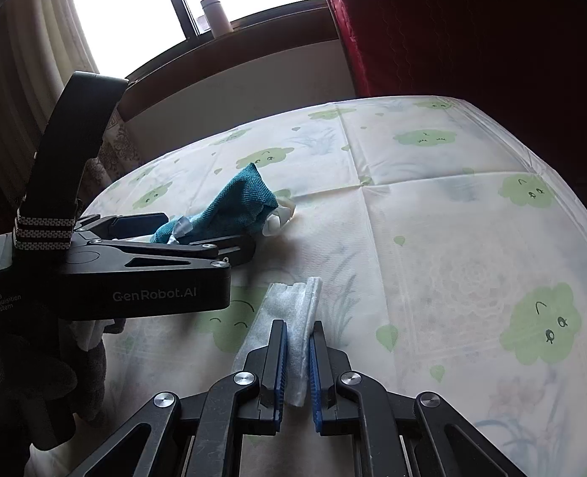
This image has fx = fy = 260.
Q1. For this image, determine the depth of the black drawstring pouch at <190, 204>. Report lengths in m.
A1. I don't see a black drawstring pouch.

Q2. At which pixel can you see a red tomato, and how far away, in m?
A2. No red tomato in view, so I can't say.

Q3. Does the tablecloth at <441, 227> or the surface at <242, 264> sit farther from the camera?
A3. Probably the surface at <242, 264>.

